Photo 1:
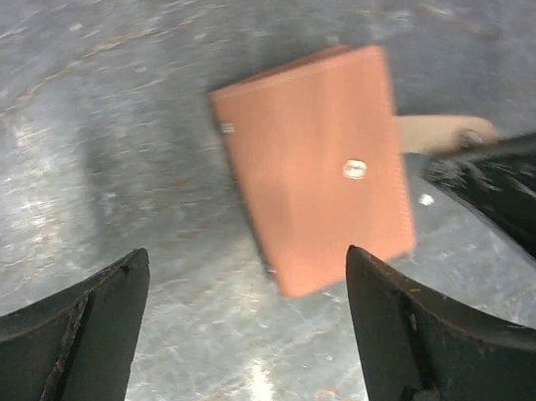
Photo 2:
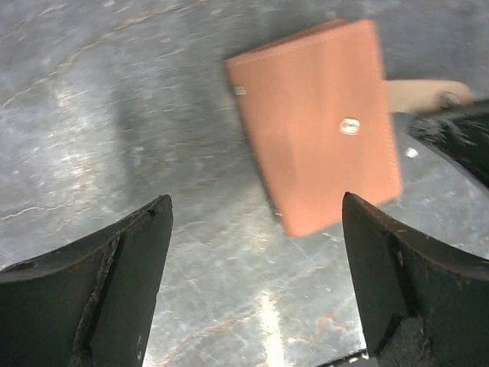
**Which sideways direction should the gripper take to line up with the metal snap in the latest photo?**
Right.

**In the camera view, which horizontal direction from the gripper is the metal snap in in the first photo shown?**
Right.

